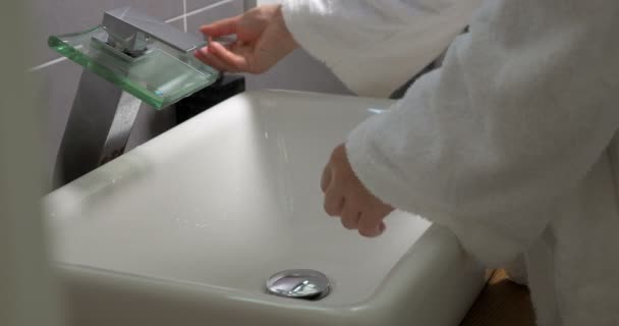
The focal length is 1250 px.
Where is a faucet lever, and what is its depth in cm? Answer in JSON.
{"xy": [143, 30], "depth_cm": 137.4}
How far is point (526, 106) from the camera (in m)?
1.14
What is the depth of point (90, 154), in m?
1.40
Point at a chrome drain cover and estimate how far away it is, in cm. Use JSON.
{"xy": [299, 284], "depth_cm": 139.7}
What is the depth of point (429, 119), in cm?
119.2
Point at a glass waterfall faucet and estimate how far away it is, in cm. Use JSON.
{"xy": [123, 83], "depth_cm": 132.9}
